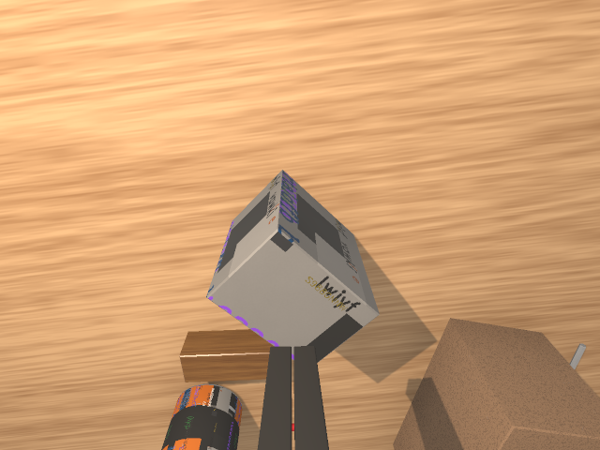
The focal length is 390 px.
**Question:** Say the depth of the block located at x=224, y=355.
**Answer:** 264 mm

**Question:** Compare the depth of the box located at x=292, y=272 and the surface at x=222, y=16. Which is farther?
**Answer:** the surface at x=222, y=16

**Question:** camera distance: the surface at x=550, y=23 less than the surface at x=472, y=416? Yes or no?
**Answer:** yes

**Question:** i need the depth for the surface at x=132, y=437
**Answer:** 334 mm

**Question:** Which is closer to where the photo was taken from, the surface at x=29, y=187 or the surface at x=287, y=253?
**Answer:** the surface at x=287, y=253

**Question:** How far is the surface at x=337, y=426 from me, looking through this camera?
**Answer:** 333 mm

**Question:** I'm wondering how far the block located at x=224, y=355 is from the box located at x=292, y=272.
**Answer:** 128 mm

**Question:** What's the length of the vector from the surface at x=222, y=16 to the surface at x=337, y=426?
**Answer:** 319 mm

